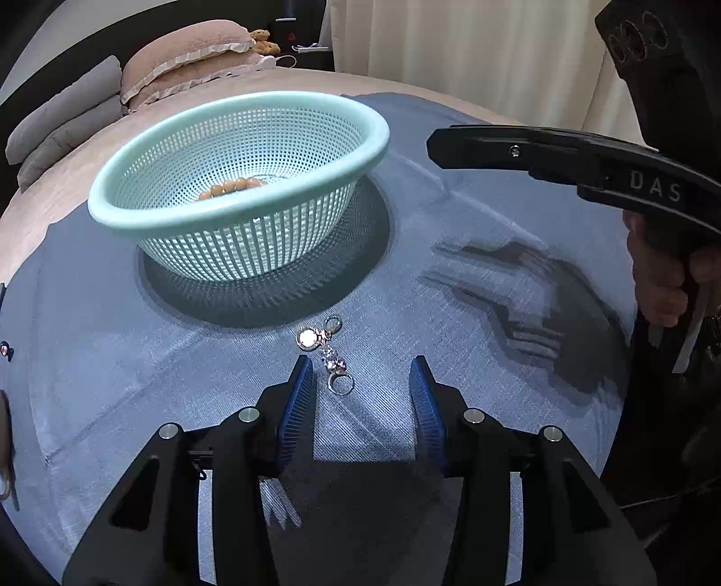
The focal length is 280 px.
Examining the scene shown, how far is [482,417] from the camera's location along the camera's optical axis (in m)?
0.075

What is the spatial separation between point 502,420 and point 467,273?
0.333 feet

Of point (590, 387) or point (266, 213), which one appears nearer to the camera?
point (266, 213)

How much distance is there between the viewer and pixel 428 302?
0.167 m

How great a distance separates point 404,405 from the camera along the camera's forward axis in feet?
0.418

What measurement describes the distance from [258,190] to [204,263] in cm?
5.8

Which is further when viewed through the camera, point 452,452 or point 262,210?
point 262,210

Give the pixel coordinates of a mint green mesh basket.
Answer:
(379, 135)

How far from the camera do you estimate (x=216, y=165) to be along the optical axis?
0.225 m

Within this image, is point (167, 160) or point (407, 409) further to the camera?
point (167, 160)

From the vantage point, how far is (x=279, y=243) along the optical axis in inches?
5.58

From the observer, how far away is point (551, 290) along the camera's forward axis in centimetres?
17.9

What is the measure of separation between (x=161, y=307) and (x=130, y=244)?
0.302 feet

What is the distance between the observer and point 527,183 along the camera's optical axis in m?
0.282

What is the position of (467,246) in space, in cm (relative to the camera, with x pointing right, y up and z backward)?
(8.3, 3.5, -20.0)

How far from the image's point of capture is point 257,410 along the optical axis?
3.11 inches

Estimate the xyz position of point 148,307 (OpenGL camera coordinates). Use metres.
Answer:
(-0.142, -0.010, -0.148)

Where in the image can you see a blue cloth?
(113,352)

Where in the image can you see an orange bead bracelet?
(232, 187)

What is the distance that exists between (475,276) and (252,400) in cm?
15.9
